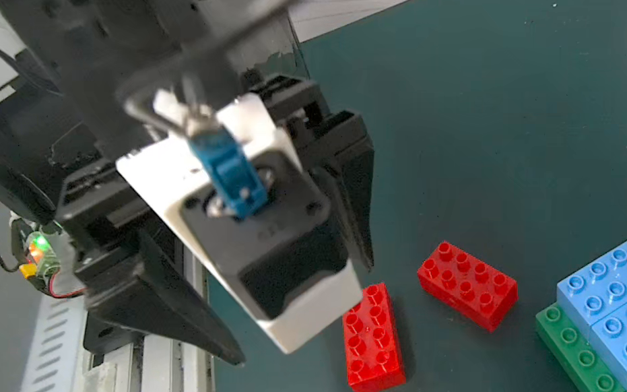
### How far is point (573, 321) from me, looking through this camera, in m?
I'd say 0.240m.

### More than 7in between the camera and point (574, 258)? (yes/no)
yes

